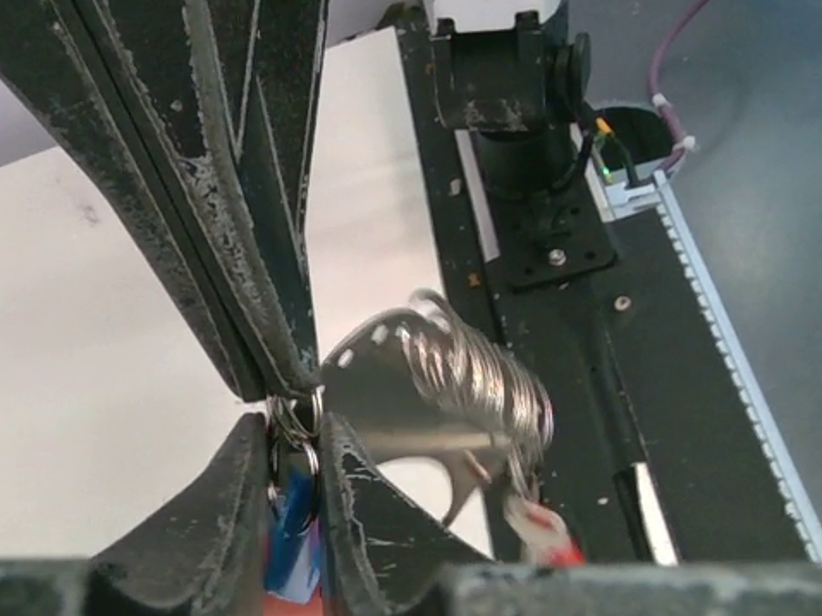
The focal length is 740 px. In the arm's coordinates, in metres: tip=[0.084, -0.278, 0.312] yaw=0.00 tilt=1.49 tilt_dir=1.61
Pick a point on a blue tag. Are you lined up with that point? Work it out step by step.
Blue tag: at (289, 541)
Going straight down, the gripper lands at: (294, 430)
Offset right in the picture ≈ 0.001 m
Offset up in the picture ≈ -0.025 m
Picture right, in the arm's axes = (cos(yaw), sin(yaw)) = (cos(0.00), sin(0.00)) = (1.000, 0.000)
Picture up, in the arm's axes = (-sin(yaw), cos(yaw)) = (0.000, 1.000)
Move = offset right · picture right + offset up · picture up = 0.001 · (1.000, 0.000) + (-0.025) · (0.000, 1.000) = (0.001, -0.025) m
Target = tip + move = (0.084, -0.278) + (0.001, -0.025) = (0.085, -0.303) m
Distance to move = √(0.001² + (-0.025)²) = 0.025 m
Lined up (within 0.02 m)? 0.025 ≥ 0.02, so no
